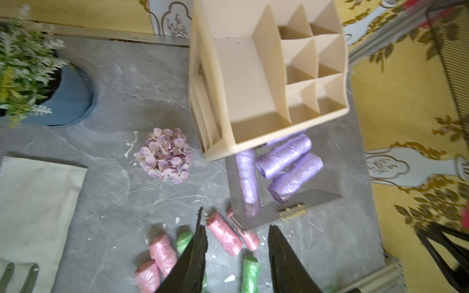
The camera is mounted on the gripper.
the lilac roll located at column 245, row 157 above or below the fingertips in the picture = above
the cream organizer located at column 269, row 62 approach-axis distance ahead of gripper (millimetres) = 177
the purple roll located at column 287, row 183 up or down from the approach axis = down
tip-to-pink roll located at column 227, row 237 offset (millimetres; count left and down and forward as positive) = [20, 269, 185]
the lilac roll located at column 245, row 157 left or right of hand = right
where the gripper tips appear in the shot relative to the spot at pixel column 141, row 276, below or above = above
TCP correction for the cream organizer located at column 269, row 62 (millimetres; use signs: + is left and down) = [-45, -78]
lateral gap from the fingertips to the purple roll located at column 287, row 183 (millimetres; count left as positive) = -85
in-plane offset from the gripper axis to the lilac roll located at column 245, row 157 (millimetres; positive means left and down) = [-14, 42]
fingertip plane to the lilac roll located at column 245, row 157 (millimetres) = 149
